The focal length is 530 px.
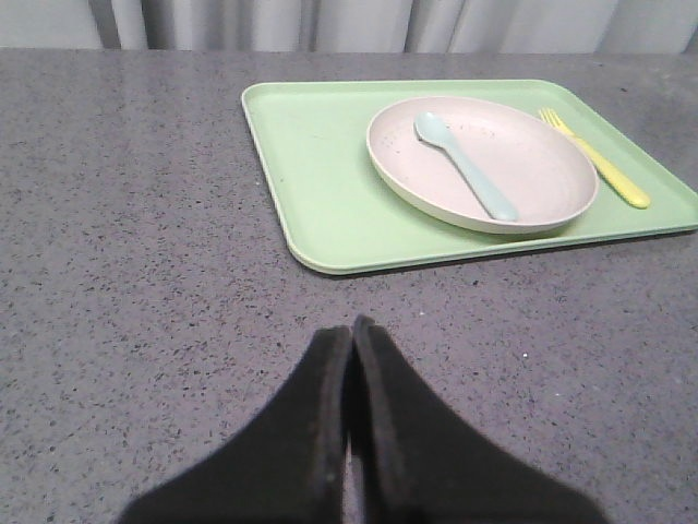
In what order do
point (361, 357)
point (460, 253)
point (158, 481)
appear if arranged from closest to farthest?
point (361, 357) → point (158, 481) → point (460, 253)

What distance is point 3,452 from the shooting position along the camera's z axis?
0.252 meters

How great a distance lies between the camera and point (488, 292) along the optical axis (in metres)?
0.375

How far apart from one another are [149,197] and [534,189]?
0.318 meters

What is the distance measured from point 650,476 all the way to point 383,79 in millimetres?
465

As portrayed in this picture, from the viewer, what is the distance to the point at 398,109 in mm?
510

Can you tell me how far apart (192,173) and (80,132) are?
108mm

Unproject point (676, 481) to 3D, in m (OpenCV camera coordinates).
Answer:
(0.174, 0.130, 0.286)

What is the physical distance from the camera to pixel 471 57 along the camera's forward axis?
69.7 centimetres

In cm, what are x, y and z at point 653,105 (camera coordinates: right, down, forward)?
(36.8, -16.0, 65.2)

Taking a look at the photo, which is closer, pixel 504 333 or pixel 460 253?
pixel 504 333

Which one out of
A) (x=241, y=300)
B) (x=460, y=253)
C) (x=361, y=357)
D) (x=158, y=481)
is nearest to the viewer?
(x=361, y=357)

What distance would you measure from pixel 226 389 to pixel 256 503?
0.247m

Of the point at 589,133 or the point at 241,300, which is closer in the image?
the point at 241,300

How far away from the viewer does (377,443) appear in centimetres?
7.5

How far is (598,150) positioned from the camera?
0.547 meters

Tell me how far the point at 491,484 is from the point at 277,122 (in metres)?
0.470

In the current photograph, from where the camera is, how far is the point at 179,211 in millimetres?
395

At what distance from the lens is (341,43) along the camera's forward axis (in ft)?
2.208

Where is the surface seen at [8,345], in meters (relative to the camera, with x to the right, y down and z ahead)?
(-0.186, 0.059, 0.294)

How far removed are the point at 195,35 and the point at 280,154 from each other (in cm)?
23.6

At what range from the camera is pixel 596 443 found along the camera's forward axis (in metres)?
0.297

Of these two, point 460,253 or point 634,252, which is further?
point 634,252
